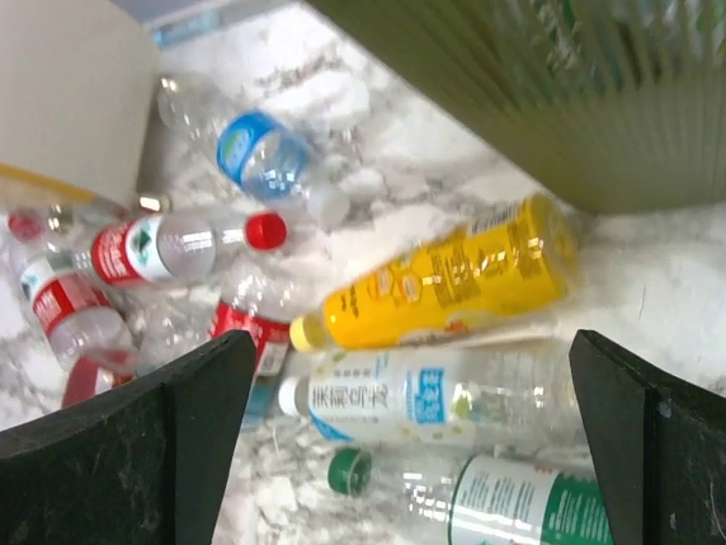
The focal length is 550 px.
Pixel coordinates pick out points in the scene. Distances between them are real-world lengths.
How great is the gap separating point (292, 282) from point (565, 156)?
0.294 meters

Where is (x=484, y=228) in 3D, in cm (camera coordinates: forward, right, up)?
(32.2, 7.3, 2.6)

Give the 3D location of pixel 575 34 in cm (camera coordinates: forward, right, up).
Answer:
(13.3, 5.4, 6.0)

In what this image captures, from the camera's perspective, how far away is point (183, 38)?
62.1 cm

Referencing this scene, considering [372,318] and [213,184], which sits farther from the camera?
[213,184]

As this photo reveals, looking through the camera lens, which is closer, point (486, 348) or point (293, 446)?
point (486, 348)

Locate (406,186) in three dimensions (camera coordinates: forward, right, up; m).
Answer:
(0.435, 0.036, 0.068)

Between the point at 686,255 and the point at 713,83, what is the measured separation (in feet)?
0.626

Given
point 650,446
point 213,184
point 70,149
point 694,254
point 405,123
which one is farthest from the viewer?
point 213,184

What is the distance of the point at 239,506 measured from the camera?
0.477m

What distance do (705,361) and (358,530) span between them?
0.270 metres

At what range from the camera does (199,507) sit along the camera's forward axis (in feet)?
0.396

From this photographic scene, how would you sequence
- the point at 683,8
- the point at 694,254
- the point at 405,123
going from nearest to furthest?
the point at 683,8, the point at 694,254, the point at 405,123

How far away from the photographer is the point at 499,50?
14.2 cm

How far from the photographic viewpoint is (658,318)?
0.319m

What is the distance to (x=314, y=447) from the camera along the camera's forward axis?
44.4 cm

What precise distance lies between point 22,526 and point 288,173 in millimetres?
397

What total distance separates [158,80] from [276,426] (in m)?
0.366

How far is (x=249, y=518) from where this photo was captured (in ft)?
1.540

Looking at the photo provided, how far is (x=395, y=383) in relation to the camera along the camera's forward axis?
342 millimetres

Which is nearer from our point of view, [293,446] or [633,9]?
[633,9]

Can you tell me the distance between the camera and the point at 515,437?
11.94 inches

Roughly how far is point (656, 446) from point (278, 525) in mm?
420
